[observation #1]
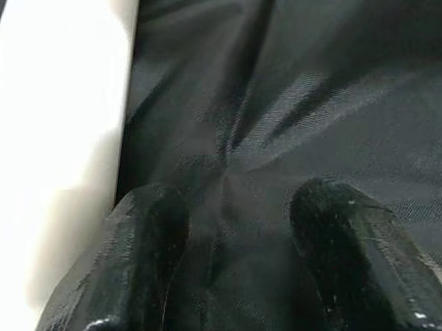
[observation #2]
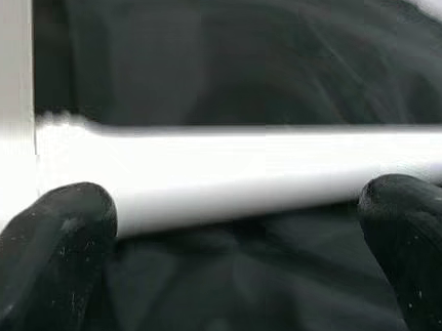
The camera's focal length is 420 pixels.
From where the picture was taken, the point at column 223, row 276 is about 135 millimetres away.
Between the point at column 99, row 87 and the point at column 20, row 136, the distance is 105 millimetres.
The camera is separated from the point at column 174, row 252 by 137 millimetres.
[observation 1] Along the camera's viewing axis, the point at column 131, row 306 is 59 millimetres out.
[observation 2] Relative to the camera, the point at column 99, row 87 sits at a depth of 204 millimetres.
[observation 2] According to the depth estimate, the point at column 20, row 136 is 104 millimetres from the camera.
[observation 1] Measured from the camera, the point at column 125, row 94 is 125 millimetres away.
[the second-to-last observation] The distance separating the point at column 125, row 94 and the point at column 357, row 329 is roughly 90 millimetres.
